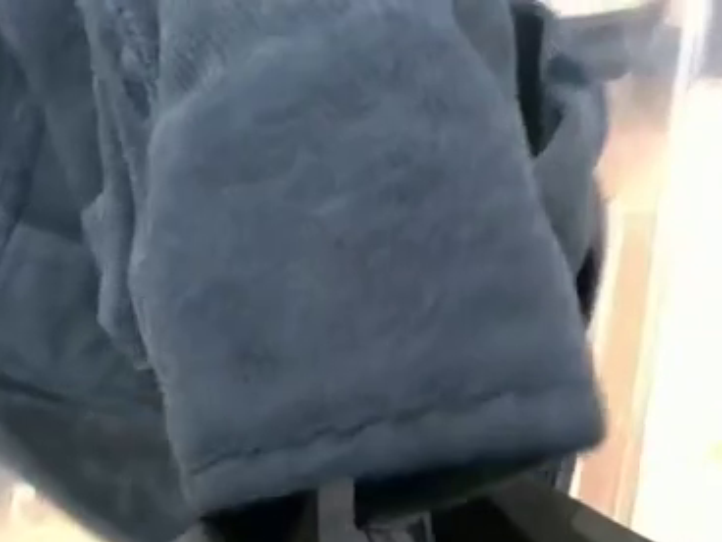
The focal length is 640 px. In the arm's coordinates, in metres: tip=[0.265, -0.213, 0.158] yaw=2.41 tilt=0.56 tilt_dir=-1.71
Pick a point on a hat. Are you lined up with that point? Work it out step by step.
Hat: pixel (348, 258)
Where the gripper would land: (385, 459)
Gap right in the picture ≈ 0.004 m
Gap up in the picture ≈ 0.026 m
Picture right, in the arm's axes = (cos(yaw), sin(yaw)) = (cos(2.41), sin(2.41)) = (-0.744, 0.668)
Picture up, in the arm's axes = (-sin(yaw), cos(yaw)) = (-0.668, -0.744)
Move = gap right × picture right + gap up × picture up = 0.004 × (-0.744, 0.668) + 0.026 × (-0.668, -0.744) = (-0.020, -0.017) m
Goal = tip + move = (0.265, -0.213) + (-0.020, -0.017) = (0.245, -0.230) m
Distance to move = √((-0.020)² + (-0.017)²) = 0.026 m
Lined up (within 0.02 m)? 0.026 ≥ 0.02, so no
